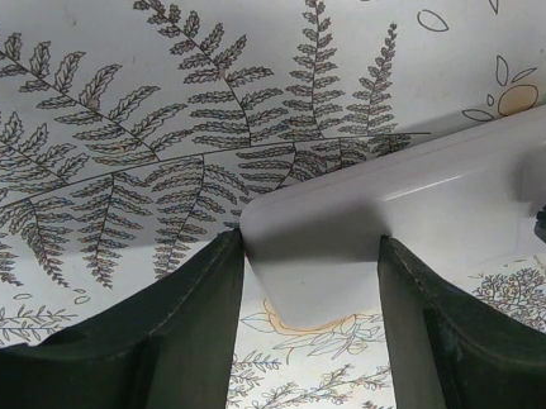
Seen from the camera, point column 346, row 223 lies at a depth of 13.8 cm.
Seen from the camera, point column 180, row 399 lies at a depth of 8.6 cm.
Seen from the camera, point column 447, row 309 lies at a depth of 8.7 cm.
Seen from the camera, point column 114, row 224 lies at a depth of 14.8 cm.
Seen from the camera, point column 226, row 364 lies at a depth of 12.7 cm.
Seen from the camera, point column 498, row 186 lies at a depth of 13.8 cm.
